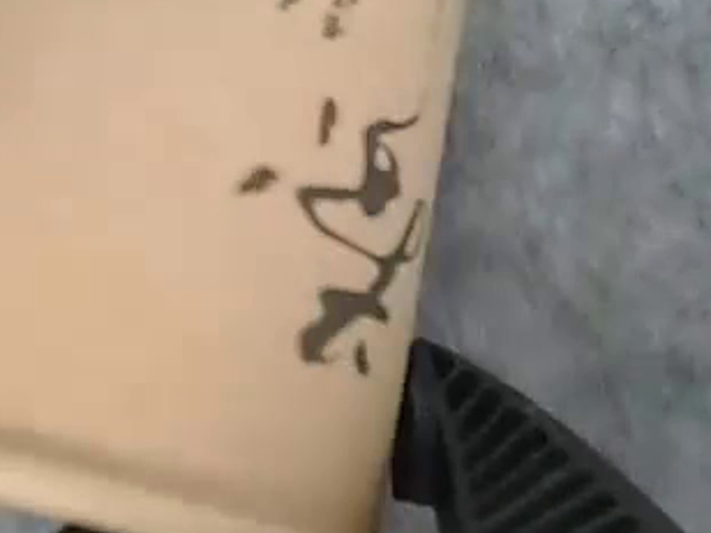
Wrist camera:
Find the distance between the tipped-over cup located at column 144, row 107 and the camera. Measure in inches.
Around 3.8 inches.

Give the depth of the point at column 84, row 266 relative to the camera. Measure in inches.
Maybe 3.6 inches.

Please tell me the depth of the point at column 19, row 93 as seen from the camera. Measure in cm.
9.6 centimetres or so.

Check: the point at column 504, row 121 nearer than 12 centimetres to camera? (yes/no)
no

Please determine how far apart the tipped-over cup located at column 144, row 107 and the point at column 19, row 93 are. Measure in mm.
Around 11 millimetres.

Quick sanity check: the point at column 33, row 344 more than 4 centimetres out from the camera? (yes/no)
yes

